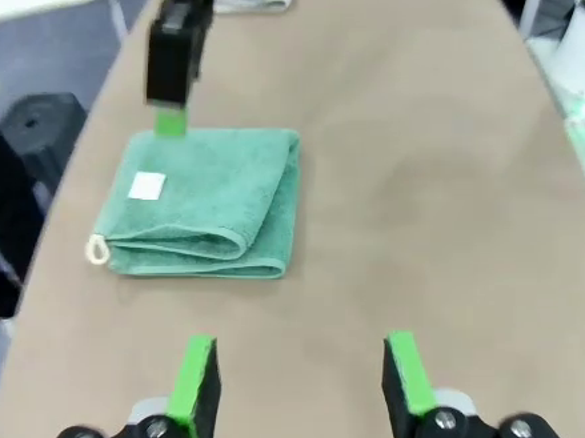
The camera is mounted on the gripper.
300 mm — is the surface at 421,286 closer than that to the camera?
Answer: nope
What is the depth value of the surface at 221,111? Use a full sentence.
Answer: The surface at 221,111 has a depth from the camera of 564 mm.
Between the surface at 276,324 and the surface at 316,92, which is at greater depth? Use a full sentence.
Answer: Of the surface at 276,324 and the surface at 316,92, the more remote from the camera is the surface at 316,92.
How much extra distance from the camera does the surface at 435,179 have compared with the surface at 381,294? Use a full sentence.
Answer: Subtracting the depth of the surface at 381,294 from that of the surface at 435,179 gives 76 mm.
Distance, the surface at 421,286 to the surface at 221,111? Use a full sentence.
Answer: As the crow flies, the surface at 421,286 to the surface at 221,111 is 311 mm.
